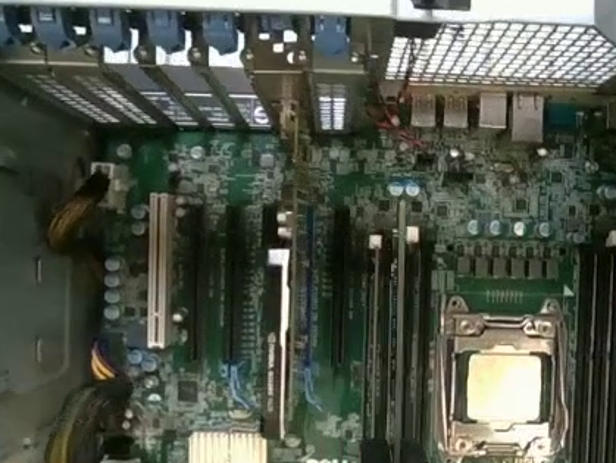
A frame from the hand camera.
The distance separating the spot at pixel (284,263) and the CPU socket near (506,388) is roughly 155 millimetres.
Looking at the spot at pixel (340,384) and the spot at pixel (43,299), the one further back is the spot at pixel (340,384).
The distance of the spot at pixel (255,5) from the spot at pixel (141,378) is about 228 millimetres.
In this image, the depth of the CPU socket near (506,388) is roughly 319 millimetres.
